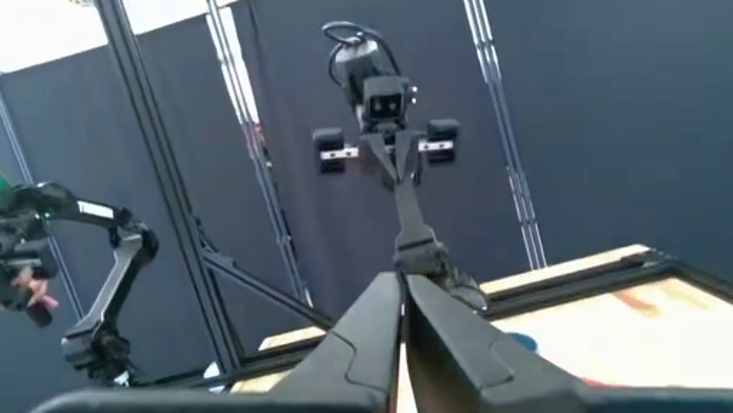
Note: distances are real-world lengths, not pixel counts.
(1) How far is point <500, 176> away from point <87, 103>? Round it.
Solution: Taking depth into account, point <500, 176> and point <87, 103> are 0.99 m apart.
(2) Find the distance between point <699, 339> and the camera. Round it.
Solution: The distance from the camera to point <699, 339> is 0.53 m.
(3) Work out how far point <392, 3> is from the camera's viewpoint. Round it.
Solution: Looking through the camera, point <392, 3> is about 1.04 m away.
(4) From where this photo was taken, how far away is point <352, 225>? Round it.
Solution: From the lens, point <352, 225> is about 1.10 m away.
